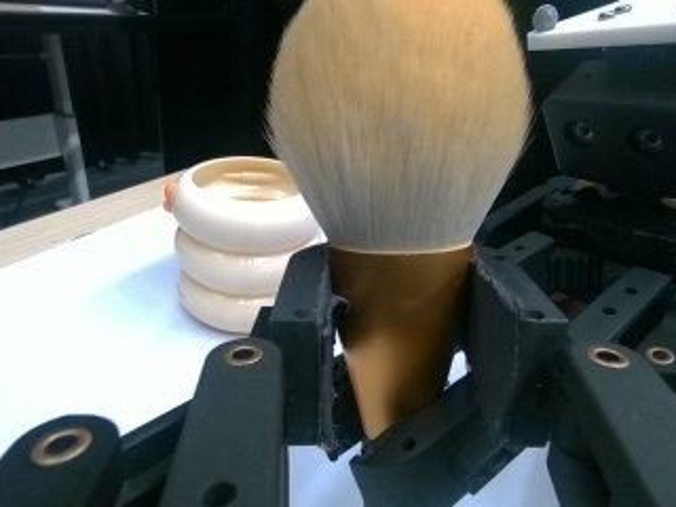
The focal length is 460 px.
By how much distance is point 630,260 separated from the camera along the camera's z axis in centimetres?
12.5

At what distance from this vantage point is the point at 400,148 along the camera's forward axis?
7.4 cm

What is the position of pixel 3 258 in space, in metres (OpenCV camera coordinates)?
(-0.284, 0.005, 0.399)

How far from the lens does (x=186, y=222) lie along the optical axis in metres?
0.29

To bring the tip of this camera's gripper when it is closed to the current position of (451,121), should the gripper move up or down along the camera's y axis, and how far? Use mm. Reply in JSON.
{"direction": "up", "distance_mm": 28}

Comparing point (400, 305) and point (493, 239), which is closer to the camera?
point (400, 305)

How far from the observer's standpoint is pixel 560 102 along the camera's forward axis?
13.1cm

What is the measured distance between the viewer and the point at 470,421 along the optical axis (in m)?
0.10

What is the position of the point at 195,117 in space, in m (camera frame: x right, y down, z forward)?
(-0.445, -0.427, 1.454)

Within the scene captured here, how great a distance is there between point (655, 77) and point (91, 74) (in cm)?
206.5

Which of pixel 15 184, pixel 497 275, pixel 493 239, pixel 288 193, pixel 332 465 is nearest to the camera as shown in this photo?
pixel 497 275

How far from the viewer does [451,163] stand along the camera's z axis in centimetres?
7.5

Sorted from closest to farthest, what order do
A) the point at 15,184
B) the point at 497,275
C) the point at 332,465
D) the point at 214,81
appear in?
the point at 497,275 < the point at 332,465 < the point at 214,81 < the point at 15,184

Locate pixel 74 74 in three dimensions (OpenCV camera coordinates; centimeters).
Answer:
(-97.1, -66.0, 172.7)

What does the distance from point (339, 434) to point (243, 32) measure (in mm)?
1396

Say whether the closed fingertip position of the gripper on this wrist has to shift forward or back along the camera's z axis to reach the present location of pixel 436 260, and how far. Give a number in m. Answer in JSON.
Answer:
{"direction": "back", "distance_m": 0.029}

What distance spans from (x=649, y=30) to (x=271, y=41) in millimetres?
1353

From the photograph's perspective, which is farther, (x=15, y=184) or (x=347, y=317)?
(x=15, y=184)

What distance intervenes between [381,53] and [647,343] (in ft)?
0.27

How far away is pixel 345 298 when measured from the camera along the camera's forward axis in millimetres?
90

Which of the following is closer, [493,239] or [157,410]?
[493,239]

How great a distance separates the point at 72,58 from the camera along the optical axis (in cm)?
170.9

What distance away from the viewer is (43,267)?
36.5 cm

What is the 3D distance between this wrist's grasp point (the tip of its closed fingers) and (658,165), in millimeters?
79

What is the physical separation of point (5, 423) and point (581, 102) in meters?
0.30

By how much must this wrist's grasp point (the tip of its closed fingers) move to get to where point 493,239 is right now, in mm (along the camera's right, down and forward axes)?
(37, -12, 38)

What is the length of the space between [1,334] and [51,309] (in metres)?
0.03
